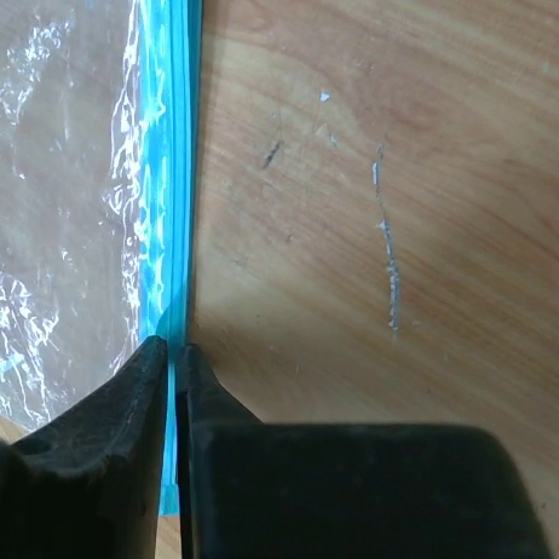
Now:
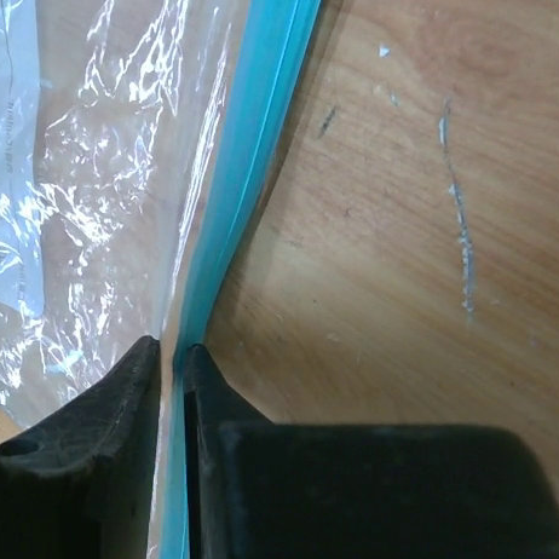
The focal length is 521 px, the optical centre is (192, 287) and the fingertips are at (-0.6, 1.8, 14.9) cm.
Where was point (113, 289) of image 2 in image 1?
[54, 296]
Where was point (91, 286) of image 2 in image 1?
[31, 291]
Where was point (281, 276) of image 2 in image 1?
[226, 292]
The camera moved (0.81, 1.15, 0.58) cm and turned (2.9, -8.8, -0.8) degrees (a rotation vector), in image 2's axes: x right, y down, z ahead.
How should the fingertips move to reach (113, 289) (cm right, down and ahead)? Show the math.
Match in image 1: (54, 296)
Lens distortion: small
Corrected for the turn = (54, 296) rotated by (-2.9, 8.8, 0.8) degrees = (136, 321)
Parallax in y = 321 − 289 = 32 px
Pixels from centre = 321 − 287 = 34 px
Depth = (focal length × move down − pixels from centre × move ahead) ÷ parallax = (521 × 1.15 − 34 × 0.58) ÷ 32 = (599.15 − 19.72) ÷ 32 = 579.43 ÷ 32 = 18.1 cm
Right of the camera = (x − centre x) × depth ÷ focal length = (113 − 192) × 18.1 ÷ 521 = -2.7 cm
Down from the camera = (y − centre y) × depth ÷ focal length = (289 − 287) × 18.1 ÷ 521 = 0.1 cm
Offset = (right, down, depth) − fingertips = (-2.7, 0.1, 18.1) − (-0.6, 1.8, 14.9) = (-2.1, -1.7, 3.2) cm
Between the fingers? no
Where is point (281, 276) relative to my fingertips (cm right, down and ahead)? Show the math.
Match in image 1: (226, 292)
Lens distortion: small
Corrected for the turn = (226, 292) rotated by (-2.9, 8.8, 0.8) degrees = (308, 320)
Parallax in y = 320 − 276 = 44 px
Pixels from centre = 320 − 287 = 33 px
Depth = (focal length × move down − pixels from centre × move ahead) ÷ parallax = (521 × 1.15 − 33 × 0.58) ÷ 44 = (599.15 − 19.14) ÷ 44 = 580.01 ÷ 44 = 13.2 cm
Right of the camera = (x − centre x) × depth ÷ focal length = (281 − 192) × 13.2 ÷ 521 = 2.3 cm
Down from the camera = (y − centre y) × depth ÷ focal length = (276 − 287) × 13.2 ÷ 521 = -0.3 cm
Offset = (right, down, depth) − fingertips = (2.3, -0.3, 13.2) − (-0.6, 1.8, 14.9) = (2.9, -2.1, -1.7) cm
Between the fingers? no
